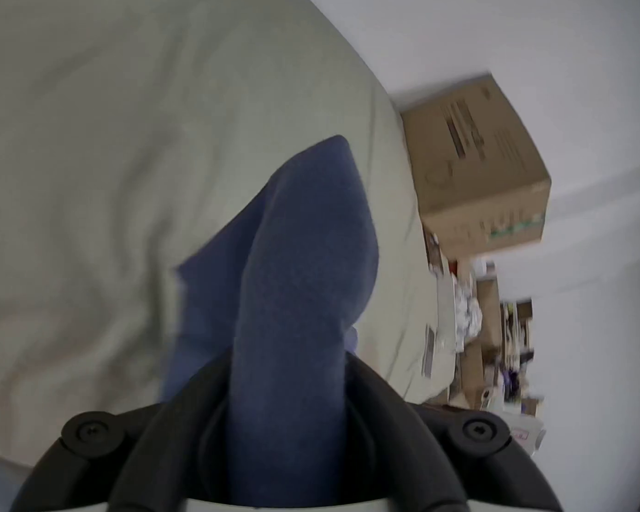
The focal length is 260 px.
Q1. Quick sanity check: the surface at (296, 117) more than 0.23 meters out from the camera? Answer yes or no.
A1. yes

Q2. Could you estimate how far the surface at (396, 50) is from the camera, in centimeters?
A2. 80.6

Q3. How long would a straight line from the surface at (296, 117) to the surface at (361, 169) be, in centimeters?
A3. 20.5

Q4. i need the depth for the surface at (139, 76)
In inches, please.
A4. 7.2

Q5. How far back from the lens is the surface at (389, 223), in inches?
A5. 24.0

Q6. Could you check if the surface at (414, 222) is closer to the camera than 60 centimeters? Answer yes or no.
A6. no

